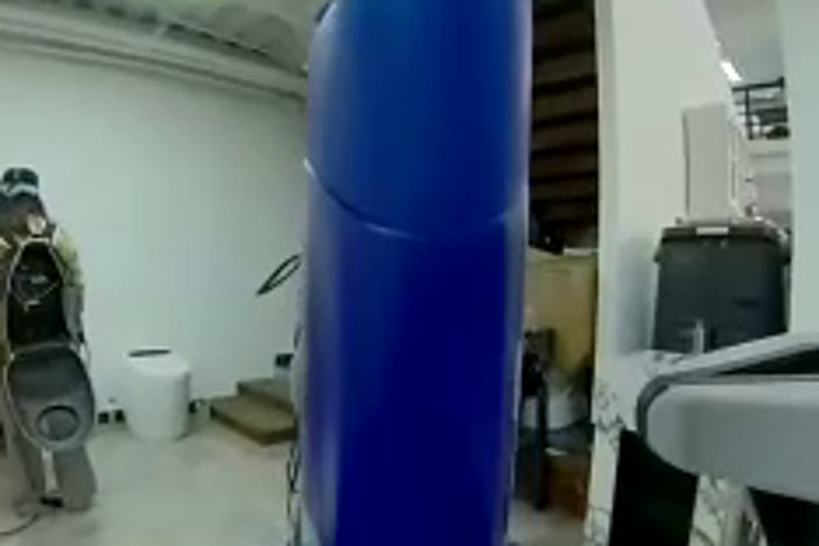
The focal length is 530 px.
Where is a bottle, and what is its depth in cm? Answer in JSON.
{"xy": [418, 421], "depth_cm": 6.5}
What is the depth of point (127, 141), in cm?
330.6
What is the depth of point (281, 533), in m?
2.065
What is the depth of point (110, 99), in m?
3.199
